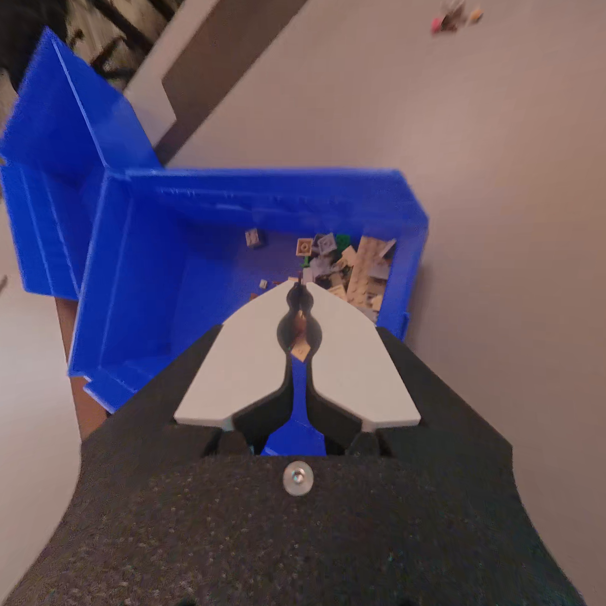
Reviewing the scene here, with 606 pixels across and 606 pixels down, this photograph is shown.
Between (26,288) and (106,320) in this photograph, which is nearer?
(106,320)

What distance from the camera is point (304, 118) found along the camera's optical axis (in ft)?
0.886

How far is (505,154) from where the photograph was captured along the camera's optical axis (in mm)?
189

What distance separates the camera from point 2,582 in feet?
1.312

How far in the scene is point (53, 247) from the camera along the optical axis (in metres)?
0.378

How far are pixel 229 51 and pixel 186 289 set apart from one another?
310mm

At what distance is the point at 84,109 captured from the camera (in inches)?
10.95

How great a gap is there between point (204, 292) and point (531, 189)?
0.324 meters

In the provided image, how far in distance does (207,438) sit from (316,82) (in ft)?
1.100

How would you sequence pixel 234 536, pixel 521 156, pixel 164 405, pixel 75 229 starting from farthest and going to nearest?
pixel 75 229
pixel 521 156
pixel 164 405
pixel 234 536

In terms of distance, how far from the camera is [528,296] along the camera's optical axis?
0.178 m

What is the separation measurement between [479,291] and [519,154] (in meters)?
0.103

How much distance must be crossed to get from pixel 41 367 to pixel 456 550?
0.537 m

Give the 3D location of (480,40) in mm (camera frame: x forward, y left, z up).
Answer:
(200, -140, 207)

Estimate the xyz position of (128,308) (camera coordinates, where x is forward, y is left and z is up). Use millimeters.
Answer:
(293, 200, -6)

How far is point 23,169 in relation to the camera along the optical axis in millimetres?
419

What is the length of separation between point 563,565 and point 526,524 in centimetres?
21.2

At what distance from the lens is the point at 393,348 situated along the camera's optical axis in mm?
86

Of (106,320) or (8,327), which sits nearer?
(106,320)

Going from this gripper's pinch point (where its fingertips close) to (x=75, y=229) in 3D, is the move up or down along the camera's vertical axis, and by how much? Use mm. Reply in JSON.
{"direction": "up", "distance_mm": 112}

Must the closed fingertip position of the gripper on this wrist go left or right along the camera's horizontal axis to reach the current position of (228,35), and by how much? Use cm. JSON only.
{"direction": "left", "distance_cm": 9.6}

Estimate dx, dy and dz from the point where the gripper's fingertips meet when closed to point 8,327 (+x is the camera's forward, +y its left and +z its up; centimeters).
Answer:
(30.2, 51.5, -5.2)

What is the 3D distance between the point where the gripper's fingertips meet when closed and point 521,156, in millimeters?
192

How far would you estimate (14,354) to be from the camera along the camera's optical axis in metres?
0.430

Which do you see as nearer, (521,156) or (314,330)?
(314,330)

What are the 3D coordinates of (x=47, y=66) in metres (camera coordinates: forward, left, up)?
(0.352, 0.354, 0.327)

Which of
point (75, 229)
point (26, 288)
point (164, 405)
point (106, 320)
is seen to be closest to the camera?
point (164, 405)
